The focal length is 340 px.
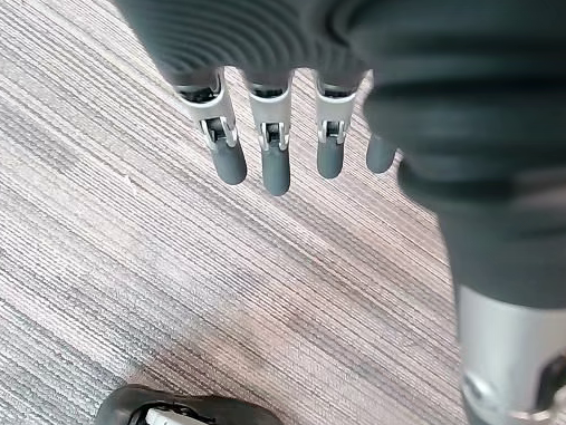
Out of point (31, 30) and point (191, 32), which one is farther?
point (31, 30)

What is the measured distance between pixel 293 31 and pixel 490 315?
0.219 ft

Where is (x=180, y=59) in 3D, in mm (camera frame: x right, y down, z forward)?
(-25, -38, 87)

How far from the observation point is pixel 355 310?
1.352ft

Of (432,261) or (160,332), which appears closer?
(160,332)

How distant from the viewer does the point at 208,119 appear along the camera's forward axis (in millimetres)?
134

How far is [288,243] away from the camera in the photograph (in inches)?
16.68

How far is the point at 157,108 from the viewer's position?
445mm

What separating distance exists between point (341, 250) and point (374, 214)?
0.07m

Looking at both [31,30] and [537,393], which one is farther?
[31,30]

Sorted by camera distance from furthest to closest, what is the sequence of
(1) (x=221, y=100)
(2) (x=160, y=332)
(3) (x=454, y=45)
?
(2) (x=160, y=332), (1) (x=221, y=100), (3) (x=454, y=45)

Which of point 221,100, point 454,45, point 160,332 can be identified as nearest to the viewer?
point 454,45

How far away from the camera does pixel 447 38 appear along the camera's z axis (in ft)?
0.15

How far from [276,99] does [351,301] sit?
0.34 meters

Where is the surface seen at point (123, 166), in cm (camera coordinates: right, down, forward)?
(-19.0, -5.4, 41.7)

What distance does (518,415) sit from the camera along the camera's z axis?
6.5 cm

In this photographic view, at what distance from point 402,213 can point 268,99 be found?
0.38m

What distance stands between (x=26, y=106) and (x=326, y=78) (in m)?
0.44

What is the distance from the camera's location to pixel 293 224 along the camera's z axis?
0.43 meters

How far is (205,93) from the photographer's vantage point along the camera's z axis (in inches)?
4.48

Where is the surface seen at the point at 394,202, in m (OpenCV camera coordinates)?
(0.157, -0.014, 0.468)

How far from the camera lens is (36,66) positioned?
1.412 ft

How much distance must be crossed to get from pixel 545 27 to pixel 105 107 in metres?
0.47
